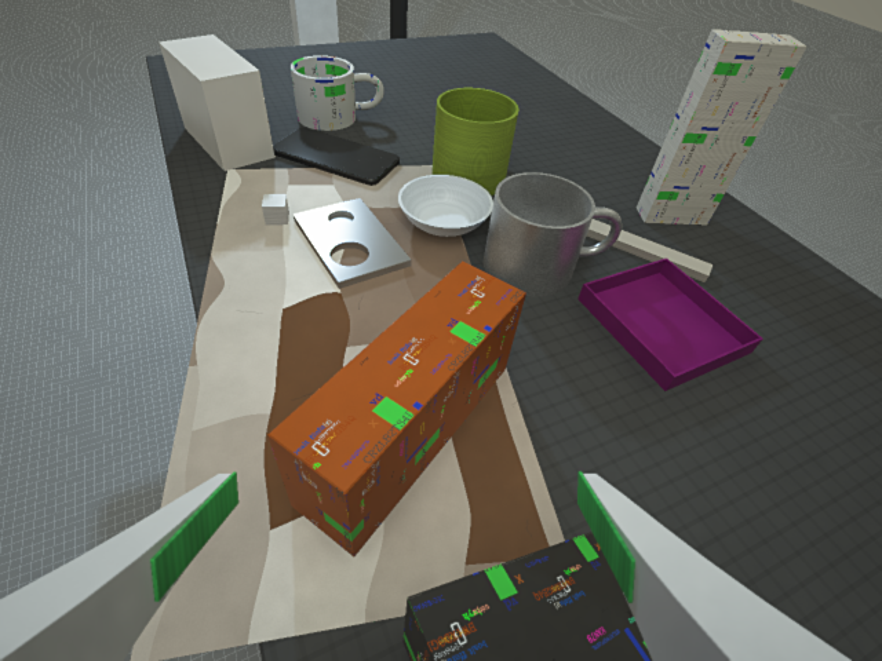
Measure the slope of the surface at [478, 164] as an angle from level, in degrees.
90

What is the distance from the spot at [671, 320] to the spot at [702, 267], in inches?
3

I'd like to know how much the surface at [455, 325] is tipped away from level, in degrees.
0

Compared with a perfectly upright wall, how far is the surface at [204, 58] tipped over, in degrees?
90

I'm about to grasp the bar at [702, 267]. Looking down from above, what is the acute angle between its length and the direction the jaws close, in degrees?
31

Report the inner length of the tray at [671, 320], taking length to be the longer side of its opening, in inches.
4

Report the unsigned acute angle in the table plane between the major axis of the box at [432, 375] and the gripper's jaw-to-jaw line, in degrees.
55

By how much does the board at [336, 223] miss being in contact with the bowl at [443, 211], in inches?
1

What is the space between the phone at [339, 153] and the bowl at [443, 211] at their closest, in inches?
2

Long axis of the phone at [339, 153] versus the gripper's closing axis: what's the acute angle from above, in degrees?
24

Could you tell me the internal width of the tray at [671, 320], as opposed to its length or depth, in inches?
4

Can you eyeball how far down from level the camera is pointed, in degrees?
47

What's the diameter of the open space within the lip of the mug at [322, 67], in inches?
3

